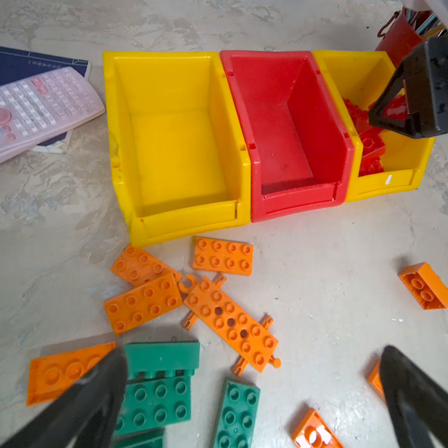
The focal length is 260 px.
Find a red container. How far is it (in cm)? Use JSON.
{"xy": [296, 135], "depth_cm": 37.3}
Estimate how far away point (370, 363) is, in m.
0.281
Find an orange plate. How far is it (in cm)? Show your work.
Position in the image: (133, 308)
Opposite edges: (137, 287), (151, 319)
Span in the image = √((151 - 137)² + (319 - 287)²) = 35 px
Actual span ≈ 3.1 cm
Distance from the camera = focal length × actual span / span in the image = 260 × 3.1 / 35 = 23.0 cm
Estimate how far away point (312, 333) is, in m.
0.279
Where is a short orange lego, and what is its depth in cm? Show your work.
Position in the image: (219, 255)
Opposite edges: (194, 252), (252, 260)
Span in the image = √((252 - 194)² + (260 - 252)²) = 59 px
Actual span ≈ 6.3 cm
Distance from the camera = focal length × actual span / span in the image = 260 × 6.3 / 59 = 27.8 cm
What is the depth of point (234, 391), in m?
0.228
